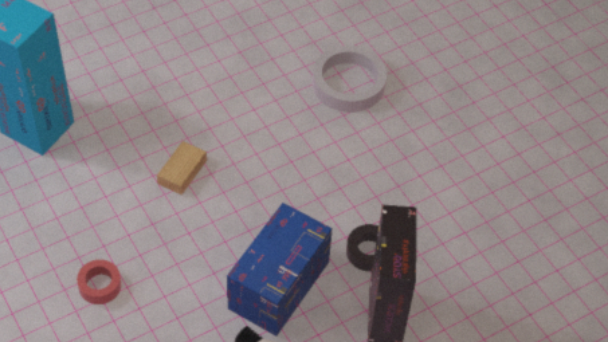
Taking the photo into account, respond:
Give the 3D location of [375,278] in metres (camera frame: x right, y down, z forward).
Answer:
(0.079, 0.119, 1.317)

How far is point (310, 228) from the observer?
1.379 meters

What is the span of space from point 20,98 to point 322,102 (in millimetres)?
402

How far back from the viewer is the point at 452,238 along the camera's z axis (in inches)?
57.93

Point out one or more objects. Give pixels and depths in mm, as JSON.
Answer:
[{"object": "box", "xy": [392, 280], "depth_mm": 1235}]

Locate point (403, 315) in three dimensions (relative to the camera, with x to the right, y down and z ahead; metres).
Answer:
(0.108, 0.158, 1.292)

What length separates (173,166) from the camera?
4.902 ft

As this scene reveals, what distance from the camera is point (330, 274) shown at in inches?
56.45

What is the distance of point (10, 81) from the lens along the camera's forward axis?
56.04 inches

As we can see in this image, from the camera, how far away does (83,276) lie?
1.397m

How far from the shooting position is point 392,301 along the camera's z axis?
1.268 metres

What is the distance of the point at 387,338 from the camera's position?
1335mm
